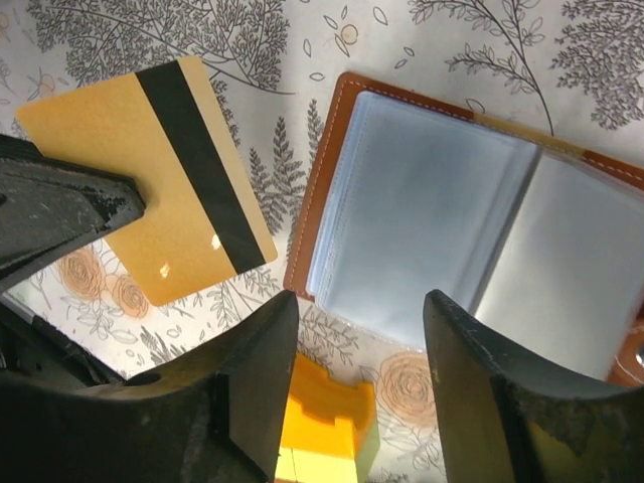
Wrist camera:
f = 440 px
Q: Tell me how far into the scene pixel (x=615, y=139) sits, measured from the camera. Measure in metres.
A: 0.144 m
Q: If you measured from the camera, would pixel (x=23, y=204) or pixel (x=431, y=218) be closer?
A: pixel (x=23, y=204)
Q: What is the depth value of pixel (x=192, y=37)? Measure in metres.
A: 0.207 m
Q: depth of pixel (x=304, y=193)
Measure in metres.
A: 0.202 m
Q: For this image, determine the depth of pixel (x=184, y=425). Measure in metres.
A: 0.058 m
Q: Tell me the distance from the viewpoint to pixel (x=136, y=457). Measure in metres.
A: 0.053 m
